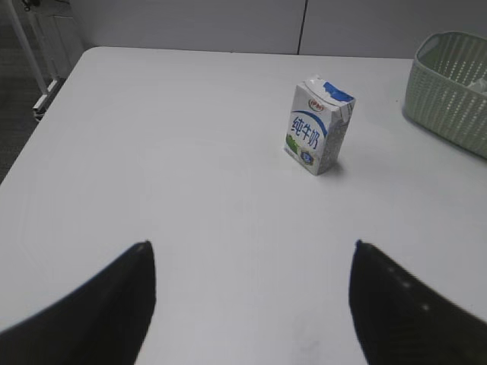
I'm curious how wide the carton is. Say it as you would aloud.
Seven centimetres
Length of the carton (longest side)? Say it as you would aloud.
Eleven centimetres
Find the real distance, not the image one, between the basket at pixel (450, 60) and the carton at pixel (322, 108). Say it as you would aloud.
Thirty centimetres
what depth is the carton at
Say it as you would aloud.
Forty-three centimetres
